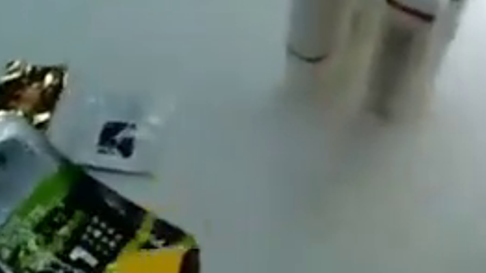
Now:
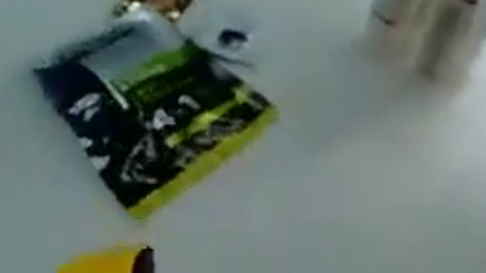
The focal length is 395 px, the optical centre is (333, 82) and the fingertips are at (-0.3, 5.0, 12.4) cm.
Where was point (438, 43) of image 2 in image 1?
[388, 75]
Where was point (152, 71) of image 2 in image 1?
[32, 218]
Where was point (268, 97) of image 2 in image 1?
[177, 224]
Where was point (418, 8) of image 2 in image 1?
[350, 24]
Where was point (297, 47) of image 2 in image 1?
[206, 122]
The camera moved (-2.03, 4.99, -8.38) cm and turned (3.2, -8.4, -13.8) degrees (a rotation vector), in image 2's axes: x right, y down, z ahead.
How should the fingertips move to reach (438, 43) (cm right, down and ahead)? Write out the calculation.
Same point in image 1: (388, 75)
Lens distortion: small
With the camera's turn undone = (388, 75) rotated by (-3.2, 8.4, 13.8) degrees = (446, 118)
Parallax in y = 118 - 43 = 75 px
Pixels from centre = 118 - 82 = 36 px
Depth = (focal length * move down - pixels from centre * move ahead) / parallax = (395 * 4.99 - 36 * (-8.38)) / 75 = (1971.05 - (-301.68)) / 75 = 2272.73 / 75 = 30.3 cm
Right of the camera ~ 8.3 cm
Down from the camera ~ -3.1 cm
Offset = (right, down, depth) - fingertips = (8.3, -3.1, 30.3) - (-0.3, 5.0, 12.4) = (8.6, -8.1, 17.9) cm
Between the fingers? no
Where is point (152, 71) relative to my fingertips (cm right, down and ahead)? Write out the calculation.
Same point in image 1: (32, 218)
Lens distortion: too large to triangulate
Estimated depth ~ 25.2 cm
Right of the camera ~ -12.5 cm
Down from the camera ~ -0.7 cm
Offset = (right, down, depth) - fingertips = (-12.5, -0.7, 25.2) - (-0.3, 5.0, 12.4) = (-12.2, -5.7, 12.8) cm
Between the fingers? no
